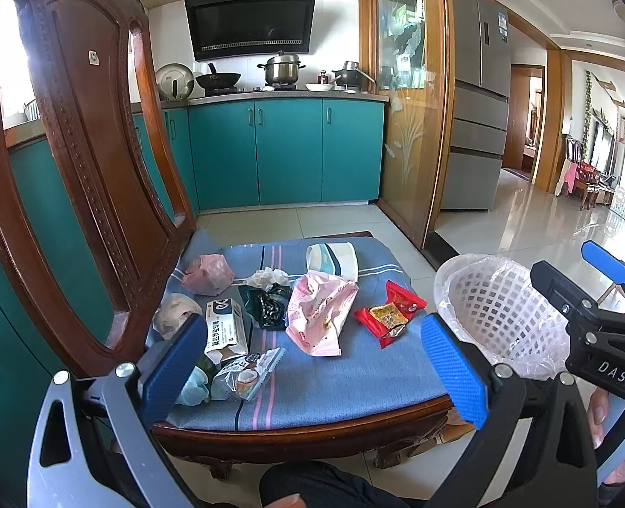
Q: Give me the depth of the white box. Report lengths in cm.
A: 30.9cm
Q: Between the paper cup sleeve and the surface at <360, 339>, what's closest to the camera?
A: the surface at <360, 339>
Q: Locate a blue striped chair cushion and estimate the distance from the camera (cm).
A: <358, 372>, 30.1cm
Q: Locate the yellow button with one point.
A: yellow button not found
Q: The black wrapper is how far from the camera? Report lengths in cm.
A: 35.4cm
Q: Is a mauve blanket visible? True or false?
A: false
